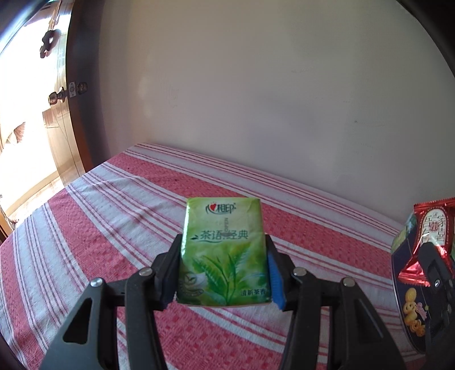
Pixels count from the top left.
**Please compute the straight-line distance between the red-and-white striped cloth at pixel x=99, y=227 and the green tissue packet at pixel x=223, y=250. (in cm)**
Just about 19 cm.

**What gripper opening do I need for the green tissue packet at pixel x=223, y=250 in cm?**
Best guess: 5 cm.

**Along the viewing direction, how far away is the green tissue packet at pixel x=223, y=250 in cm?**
Around 10 cm.

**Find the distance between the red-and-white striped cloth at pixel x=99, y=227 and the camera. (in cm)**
The depth is 19 cm.

